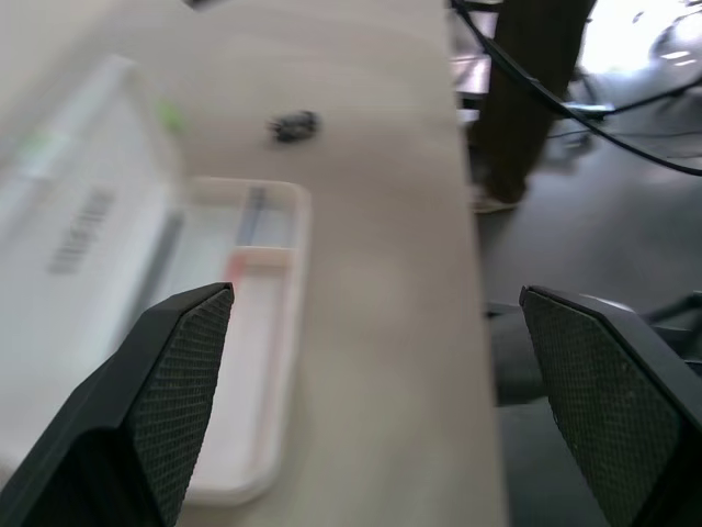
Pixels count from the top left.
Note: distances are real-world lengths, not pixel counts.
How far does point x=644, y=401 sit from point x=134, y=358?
roughly 7.6 cm
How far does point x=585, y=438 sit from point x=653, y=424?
roughly 1.6 cm
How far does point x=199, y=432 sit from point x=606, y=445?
roughly 7.1 cm
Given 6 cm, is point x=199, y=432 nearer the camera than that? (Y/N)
N.
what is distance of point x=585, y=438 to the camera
Point x=585, y=438 sits about 7.6 cm away.
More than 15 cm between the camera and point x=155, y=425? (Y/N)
N.
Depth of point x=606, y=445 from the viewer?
Maybe 7.1 cm.
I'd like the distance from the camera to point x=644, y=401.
Roughly 6.4 cm.
